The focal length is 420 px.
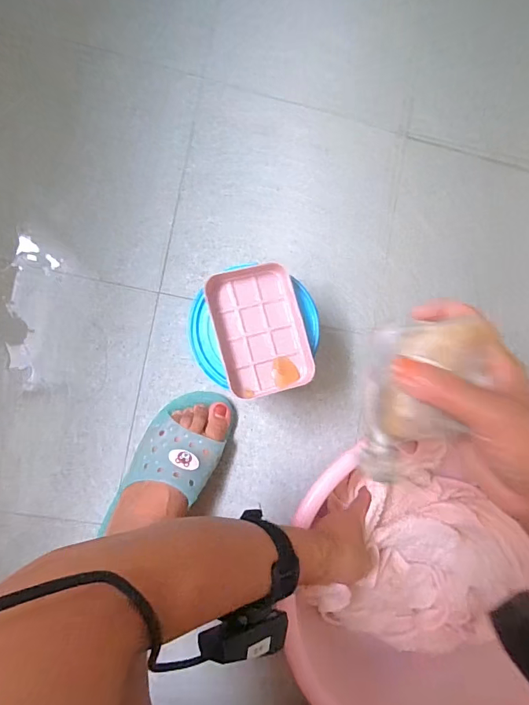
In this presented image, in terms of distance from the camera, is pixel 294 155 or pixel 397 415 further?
pixel 294 155

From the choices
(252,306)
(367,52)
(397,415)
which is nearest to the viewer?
(397,415)

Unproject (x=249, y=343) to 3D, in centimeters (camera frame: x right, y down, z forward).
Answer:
(-1.6, -0.9, 42.2)

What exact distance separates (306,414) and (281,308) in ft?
0.616

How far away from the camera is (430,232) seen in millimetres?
601

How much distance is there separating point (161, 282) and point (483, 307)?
17.83 inches

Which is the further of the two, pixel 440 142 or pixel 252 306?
pixel 440 142

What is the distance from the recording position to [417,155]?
59.8 centimetres

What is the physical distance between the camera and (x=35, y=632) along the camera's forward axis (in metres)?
0.184

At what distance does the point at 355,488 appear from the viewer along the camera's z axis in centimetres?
52.5

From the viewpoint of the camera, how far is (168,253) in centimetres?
54.2

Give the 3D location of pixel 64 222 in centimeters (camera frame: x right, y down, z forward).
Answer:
(-25.2, -16.4, 52.5)

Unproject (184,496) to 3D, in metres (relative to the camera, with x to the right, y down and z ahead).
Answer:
(-0.089, 0.162, 0.467)

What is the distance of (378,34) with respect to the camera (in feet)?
1.969

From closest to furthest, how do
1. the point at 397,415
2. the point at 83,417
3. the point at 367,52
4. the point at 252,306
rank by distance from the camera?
the point at 397,415 → the point at 252,306 → the point at 83,417 → the point at 367,52

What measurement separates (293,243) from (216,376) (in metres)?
0.242

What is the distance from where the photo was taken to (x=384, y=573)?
0.494m

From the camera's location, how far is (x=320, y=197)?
0.572 meters

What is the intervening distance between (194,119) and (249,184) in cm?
11.0

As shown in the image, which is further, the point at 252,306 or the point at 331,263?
the point at 331,263

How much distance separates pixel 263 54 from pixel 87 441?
564 millimetres

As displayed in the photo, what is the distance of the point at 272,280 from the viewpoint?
433mm

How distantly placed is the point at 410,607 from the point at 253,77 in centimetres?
72.6
